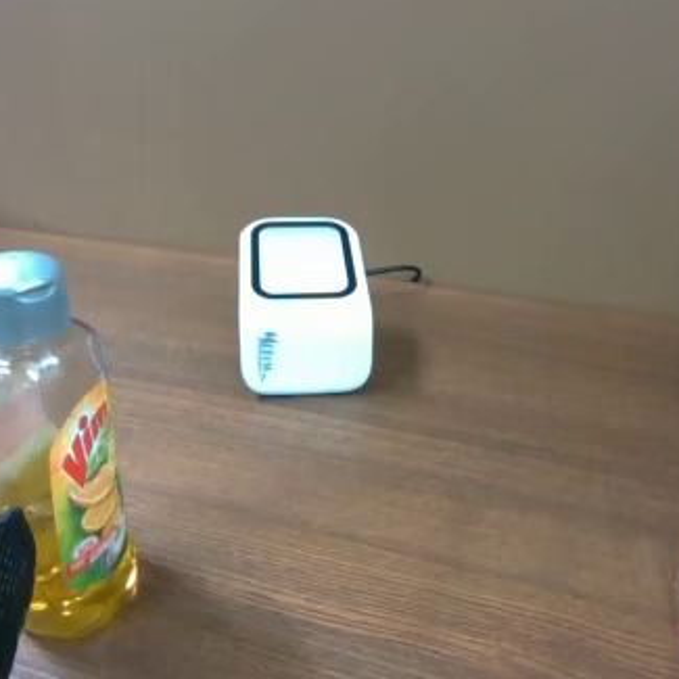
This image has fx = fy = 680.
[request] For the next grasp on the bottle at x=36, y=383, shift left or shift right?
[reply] For the bottle at x=36, y=383, it's left.
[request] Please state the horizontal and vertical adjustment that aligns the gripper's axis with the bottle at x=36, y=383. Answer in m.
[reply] It's 0.118m left and 0.057m down.
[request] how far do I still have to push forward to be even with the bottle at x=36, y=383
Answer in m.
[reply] Roughly 0.137m ahead of the tips.
